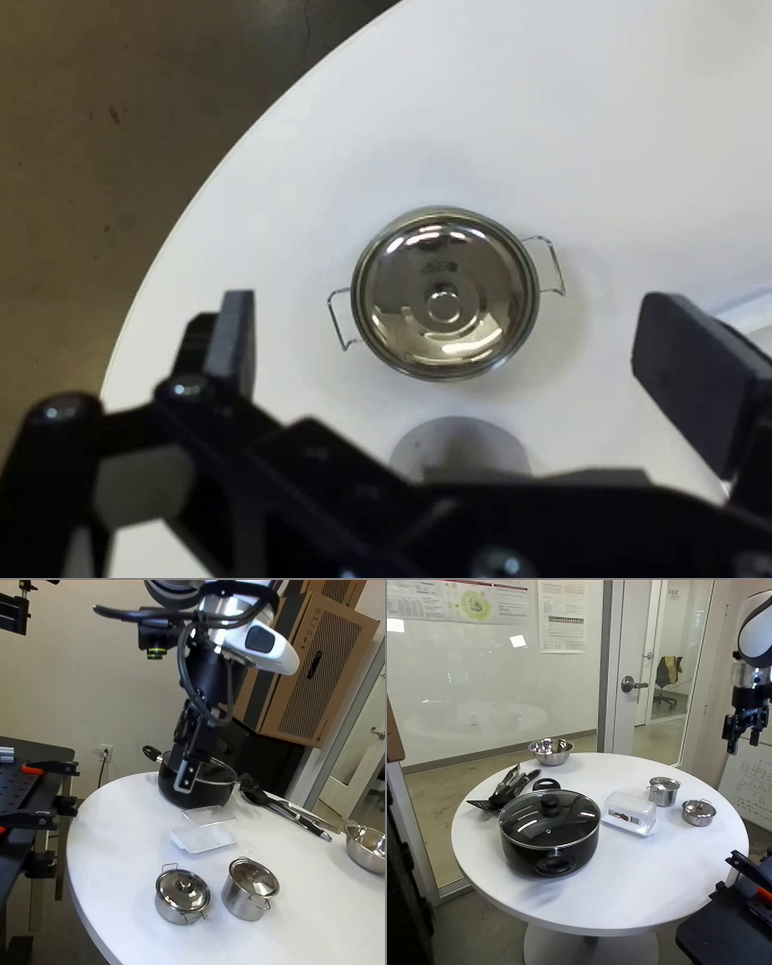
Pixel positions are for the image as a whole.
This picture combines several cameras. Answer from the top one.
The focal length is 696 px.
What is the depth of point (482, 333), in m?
0.350
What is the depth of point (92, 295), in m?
1.413
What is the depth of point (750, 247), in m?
0.361
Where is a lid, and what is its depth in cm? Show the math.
Location: (444, 275)
Edge pixels: (363, 253), (527, 335)
Span in the image = √((527 - 363)² + (335 - 253)²) = 183 px
Real span ≈ 9.2 cm
Distance from the camera = focal length · real span / span in the image = 696 · 9.2 / 183 = 35.0 cm
